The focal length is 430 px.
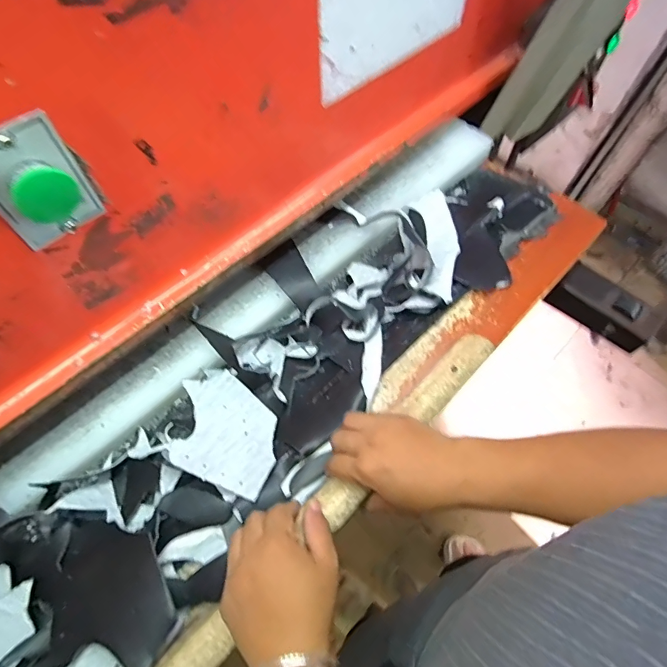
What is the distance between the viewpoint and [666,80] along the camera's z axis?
140.4cm

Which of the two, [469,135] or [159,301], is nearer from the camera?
[159,301]

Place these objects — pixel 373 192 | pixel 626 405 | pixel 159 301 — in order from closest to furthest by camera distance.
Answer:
1. pixel 159 301
2. pixel 373 192
3. pixel 626 405

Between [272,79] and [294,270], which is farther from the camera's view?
[294,270]

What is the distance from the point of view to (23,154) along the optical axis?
28.2 centimetres

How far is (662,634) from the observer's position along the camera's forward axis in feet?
0.580

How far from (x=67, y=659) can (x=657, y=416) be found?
1.877 meters

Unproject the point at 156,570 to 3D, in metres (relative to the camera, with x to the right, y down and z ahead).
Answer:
(-0.154, 0.205, 0.388)

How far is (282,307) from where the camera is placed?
53.5cm

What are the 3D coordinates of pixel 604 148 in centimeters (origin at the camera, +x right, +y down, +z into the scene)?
(109.0, -74.7, 168.2)

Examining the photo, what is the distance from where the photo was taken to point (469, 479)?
1.175 ft

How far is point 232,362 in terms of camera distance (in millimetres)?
486

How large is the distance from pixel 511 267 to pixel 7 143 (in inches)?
21.20

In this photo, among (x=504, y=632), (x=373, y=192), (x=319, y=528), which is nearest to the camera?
(x=504, y=632)

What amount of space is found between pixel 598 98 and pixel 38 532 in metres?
1.911

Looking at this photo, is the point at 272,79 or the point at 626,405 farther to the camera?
the point at 626,405

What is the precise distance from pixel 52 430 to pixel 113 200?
0.255 meters

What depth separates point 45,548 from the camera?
427 millimetres

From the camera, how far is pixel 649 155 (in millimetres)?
1642

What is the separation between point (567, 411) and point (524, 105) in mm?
1190

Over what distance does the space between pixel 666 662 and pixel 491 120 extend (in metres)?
0.821

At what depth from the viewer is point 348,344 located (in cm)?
52.3

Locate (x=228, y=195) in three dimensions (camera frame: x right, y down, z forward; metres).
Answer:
(-0.109, -0.144, 0.446)
